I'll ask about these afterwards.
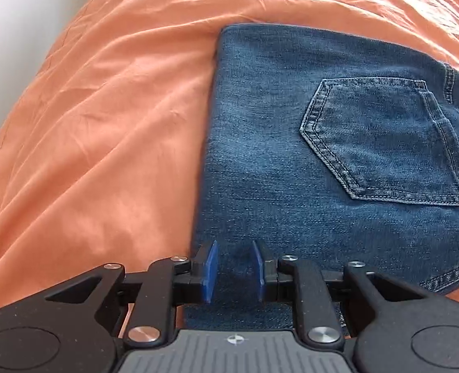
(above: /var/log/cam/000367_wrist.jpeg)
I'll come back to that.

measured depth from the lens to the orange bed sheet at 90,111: 9 inches.
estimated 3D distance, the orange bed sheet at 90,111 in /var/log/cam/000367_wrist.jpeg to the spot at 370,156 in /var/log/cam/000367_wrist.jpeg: 8 inches.
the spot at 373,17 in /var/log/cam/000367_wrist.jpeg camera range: 13 inches.
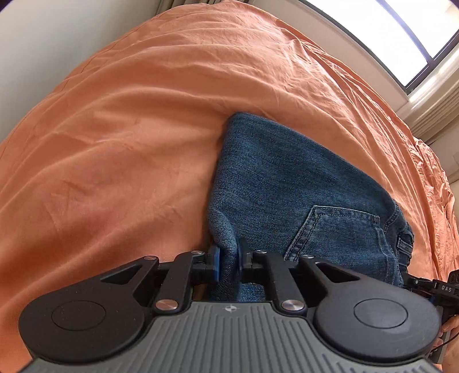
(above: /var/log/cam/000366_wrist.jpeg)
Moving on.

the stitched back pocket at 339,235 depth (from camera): 7 inches.
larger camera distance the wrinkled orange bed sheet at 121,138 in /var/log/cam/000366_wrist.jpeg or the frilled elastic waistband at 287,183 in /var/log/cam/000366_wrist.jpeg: The frilled elastic waistband.
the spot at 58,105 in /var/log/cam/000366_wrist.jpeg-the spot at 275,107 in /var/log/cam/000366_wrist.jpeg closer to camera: The spot at 58,105 in /var/log/cam/000366_wrist.jpeg.
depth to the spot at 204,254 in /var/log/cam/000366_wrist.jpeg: 4 inches.
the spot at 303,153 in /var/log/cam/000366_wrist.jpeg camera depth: 7 inches.
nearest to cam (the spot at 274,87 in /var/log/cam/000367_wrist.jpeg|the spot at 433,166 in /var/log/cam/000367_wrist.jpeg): The spot at 433,166 in /var/log/cam/000367_wrist.jpeg.
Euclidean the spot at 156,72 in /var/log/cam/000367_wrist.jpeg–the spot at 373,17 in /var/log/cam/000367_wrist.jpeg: 11 inches.
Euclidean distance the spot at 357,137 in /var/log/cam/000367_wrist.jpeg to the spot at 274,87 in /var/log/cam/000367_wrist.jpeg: 3 inches.
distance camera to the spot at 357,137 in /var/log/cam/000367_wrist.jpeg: 8 inches.
